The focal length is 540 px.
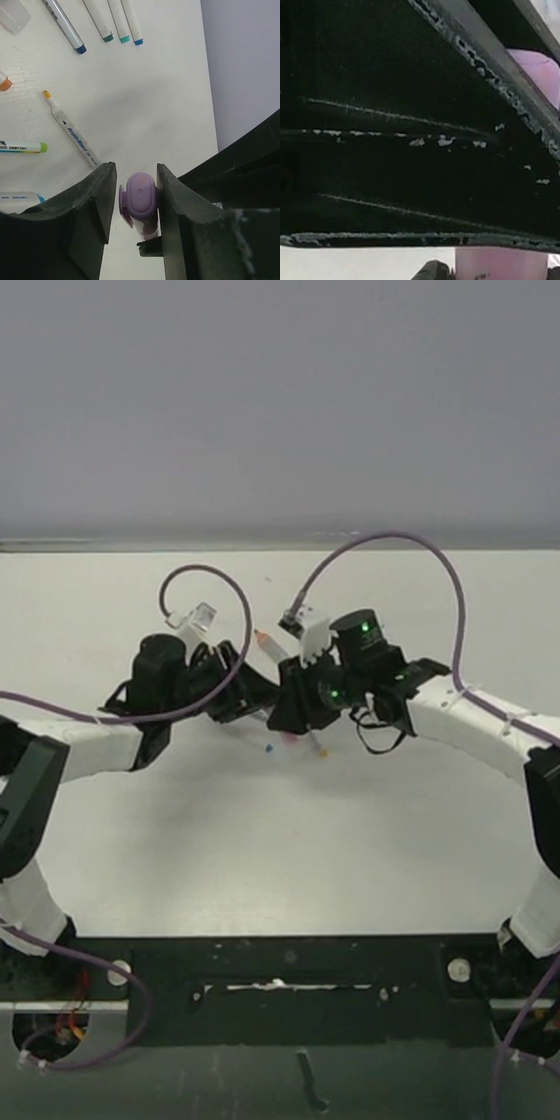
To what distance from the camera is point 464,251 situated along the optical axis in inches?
5.15

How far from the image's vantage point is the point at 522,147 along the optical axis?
10.3 centimetres

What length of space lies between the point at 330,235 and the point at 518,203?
0.038 meters

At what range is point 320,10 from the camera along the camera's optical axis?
0.335 feet

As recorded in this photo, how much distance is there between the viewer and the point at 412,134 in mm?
105

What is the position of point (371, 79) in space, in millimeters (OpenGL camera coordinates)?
(-9, 11, -106)

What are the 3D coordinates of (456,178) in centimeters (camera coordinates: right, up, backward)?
(0.7, -0.8, -10.9)

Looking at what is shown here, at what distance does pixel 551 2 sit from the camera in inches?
9.71

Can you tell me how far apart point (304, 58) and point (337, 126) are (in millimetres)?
14

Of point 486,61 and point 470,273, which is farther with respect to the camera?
point 470,273

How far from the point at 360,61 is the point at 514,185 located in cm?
3.7

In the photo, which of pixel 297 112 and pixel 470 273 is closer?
pixel 297 112

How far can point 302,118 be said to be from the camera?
0.107 m

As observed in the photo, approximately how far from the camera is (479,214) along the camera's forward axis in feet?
0.365

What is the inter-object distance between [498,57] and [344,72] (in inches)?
1.15

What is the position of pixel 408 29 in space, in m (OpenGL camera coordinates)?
(-0.002, 0.019, -0.100)

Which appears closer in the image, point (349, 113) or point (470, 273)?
point (349, 113)

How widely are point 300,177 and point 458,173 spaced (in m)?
0.033

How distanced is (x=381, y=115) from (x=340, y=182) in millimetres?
18

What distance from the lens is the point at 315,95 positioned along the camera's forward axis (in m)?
0.111

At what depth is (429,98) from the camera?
10.5 cm
